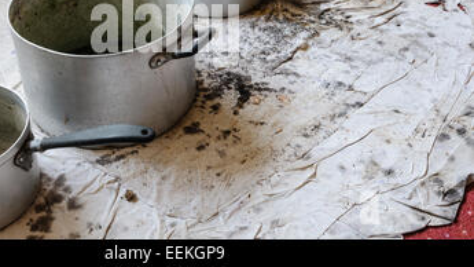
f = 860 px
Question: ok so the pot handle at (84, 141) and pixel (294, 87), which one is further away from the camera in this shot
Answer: pixel (294, 87)

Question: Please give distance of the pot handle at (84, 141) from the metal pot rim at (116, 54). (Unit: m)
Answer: Around 0.157 meters, point to point.

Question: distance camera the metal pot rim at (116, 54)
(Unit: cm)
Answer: That's 132.9 centimeters.

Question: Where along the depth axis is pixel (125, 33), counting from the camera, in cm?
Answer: I'd estimate 166.7 centimeters.

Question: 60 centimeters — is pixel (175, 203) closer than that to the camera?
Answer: No.

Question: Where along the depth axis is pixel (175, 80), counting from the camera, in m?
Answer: About 1.430 meters from the camera.

